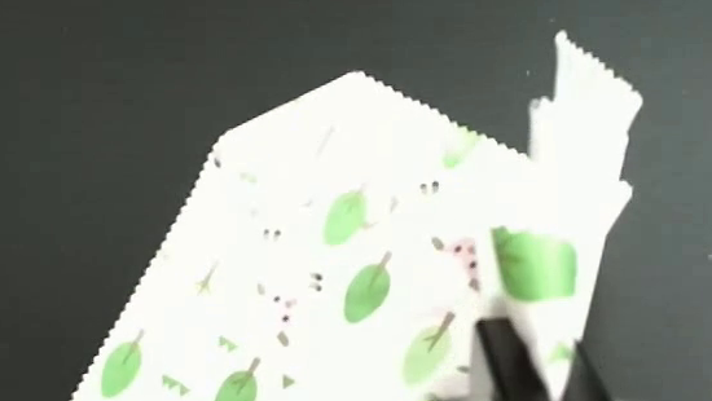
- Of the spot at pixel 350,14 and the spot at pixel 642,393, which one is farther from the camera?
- The spot at pixel 350,14.
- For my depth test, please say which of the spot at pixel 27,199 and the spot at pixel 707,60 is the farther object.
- The spot at pixel 27,199.
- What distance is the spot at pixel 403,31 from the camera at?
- 30.4 centimetres.
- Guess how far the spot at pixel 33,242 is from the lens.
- 31.9 centimetres.
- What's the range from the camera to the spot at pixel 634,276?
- 26.6 centimetres.
